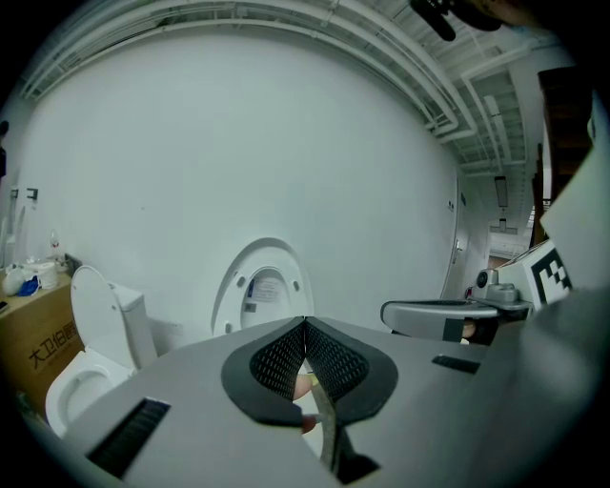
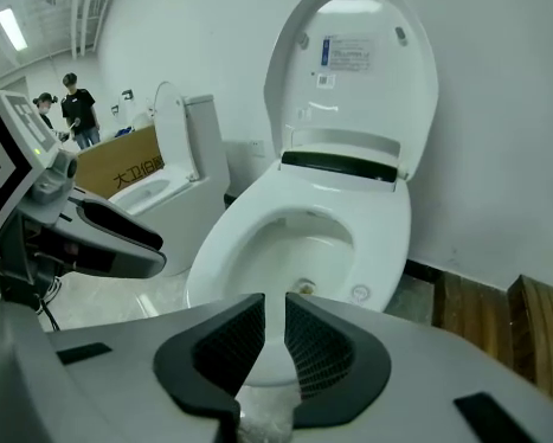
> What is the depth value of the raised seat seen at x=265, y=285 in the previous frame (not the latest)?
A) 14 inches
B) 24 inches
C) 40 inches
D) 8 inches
B)
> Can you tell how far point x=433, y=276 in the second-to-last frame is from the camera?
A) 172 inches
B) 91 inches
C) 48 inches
C)
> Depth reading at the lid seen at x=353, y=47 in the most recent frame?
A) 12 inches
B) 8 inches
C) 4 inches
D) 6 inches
A)
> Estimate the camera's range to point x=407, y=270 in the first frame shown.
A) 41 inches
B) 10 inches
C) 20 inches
A)
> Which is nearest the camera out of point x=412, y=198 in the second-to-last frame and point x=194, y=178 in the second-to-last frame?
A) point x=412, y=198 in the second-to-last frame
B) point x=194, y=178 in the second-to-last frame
B)
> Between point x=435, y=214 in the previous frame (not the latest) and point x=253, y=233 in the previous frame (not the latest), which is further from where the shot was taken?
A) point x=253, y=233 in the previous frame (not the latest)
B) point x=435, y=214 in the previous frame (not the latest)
B)
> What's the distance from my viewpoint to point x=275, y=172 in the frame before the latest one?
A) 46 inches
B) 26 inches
B)
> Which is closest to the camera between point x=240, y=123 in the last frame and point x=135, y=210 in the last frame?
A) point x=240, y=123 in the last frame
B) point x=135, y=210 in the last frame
B)
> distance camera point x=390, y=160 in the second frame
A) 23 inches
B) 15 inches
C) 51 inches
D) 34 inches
B)
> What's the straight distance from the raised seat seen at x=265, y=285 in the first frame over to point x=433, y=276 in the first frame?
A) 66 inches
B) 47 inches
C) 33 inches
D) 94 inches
A)
